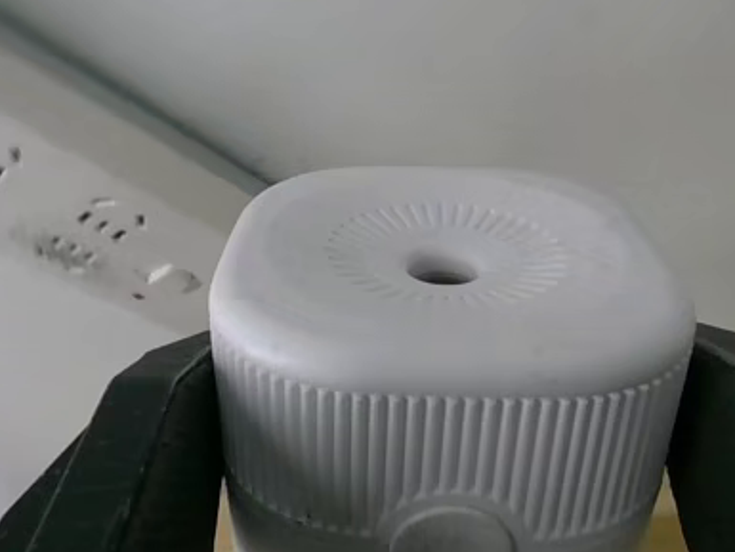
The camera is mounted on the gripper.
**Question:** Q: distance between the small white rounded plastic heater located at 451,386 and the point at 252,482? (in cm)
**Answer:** approx. 2.7 centimetres

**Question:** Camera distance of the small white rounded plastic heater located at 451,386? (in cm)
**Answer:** approx. 7.1 centimetres

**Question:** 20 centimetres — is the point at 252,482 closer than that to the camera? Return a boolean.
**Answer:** true

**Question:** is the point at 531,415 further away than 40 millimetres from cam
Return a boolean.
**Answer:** true

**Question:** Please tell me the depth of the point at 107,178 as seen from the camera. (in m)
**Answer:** approx. 0.219 metres

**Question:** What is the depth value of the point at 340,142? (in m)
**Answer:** approx. 0.237 metres

